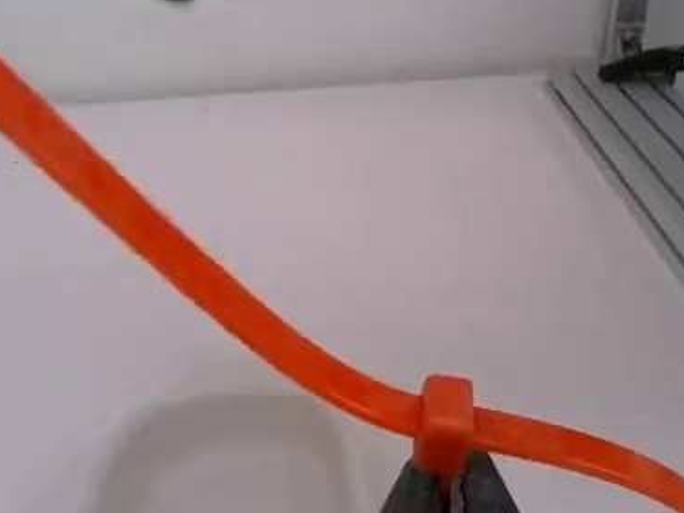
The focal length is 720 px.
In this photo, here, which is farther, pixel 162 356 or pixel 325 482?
pixel 162 356

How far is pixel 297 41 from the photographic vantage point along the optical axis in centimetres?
85.9

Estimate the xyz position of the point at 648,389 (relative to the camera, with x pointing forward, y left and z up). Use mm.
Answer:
(469, -209, -91)

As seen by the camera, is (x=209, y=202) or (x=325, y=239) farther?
(x=209, y=202)

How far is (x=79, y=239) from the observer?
2.163ft

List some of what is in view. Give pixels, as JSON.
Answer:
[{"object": "orange cable tie", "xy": [191, 266]}]

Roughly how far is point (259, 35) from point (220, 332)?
0.44m

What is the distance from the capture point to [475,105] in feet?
2.70

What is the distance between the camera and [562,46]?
0.87m

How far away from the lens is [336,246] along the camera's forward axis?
2.044 feet

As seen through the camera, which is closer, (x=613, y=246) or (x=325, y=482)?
(x=325, y=482)

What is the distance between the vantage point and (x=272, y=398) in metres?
0.46

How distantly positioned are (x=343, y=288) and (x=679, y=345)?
0.26 m

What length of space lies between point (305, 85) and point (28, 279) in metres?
0.41

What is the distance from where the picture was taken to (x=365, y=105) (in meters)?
0.84

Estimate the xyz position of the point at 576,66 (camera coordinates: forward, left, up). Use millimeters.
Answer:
(823, -281, 228)

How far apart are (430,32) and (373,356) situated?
1.614 feet

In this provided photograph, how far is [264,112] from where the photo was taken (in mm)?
837
